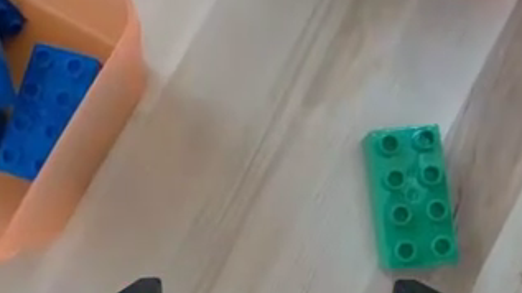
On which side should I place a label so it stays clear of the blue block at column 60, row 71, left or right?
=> Right
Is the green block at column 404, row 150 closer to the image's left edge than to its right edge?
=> No
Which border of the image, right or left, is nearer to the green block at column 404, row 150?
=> Right
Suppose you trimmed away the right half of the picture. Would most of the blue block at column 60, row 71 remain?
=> Yes
